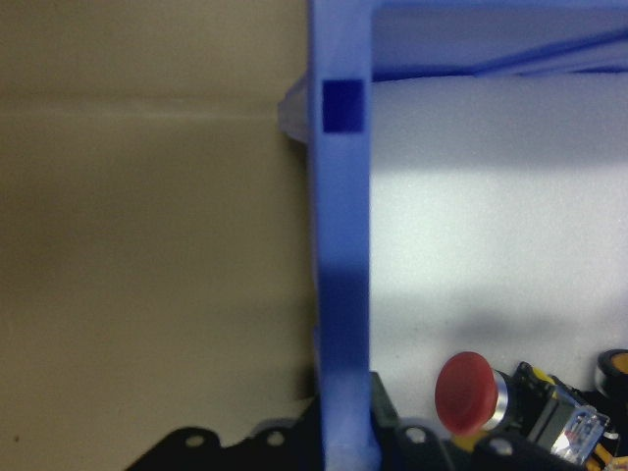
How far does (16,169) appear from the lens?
0.727ft

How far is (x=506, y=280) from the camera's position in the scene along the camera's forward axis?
0.271m

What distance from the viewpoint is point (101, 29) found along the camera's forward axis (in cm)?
21.2

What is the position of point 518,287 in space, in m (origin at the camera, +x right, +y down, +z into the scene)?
(0.121, 0.032, 0.274)

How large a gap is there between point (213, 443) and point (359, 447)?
0.118 feet

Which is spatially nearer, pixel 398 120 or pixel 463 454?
pixel 463 454

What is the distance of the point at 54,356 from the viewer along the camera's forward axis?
9.75 inches

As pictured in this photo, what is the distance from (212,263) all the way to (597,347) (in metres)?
0.248

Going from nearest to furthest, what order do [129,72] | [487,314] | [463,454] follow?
[463,454] → [129,72] → [487,314]

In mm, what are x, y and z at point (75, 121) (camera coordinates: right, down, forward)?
(-118, -55, 220)

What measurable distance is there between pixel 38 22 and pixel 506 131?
240 mm

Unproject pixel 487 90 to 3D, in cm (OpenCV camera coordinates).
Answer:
(9.0, -7.7, 24.2)

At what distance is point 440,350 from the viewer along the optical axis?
0.276 meters

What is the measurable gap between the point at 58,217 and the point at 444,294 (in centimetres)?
21.4

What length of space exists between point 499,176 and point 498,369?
0.122m

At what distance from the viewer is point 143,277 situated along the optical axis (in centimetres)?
24.2

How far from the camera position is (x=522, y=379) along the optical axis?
0.880 feet

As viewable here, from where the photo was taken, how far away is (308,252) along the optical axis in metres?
0.252

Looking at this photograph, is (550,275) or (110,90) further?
(550,275)

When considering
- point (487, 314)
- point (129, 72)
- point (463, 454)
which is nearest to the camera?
point (463, 454)

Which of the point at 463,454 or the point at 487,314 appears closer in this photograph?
the point at 463,454

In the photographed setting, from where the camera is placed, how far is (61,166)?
0.225 m
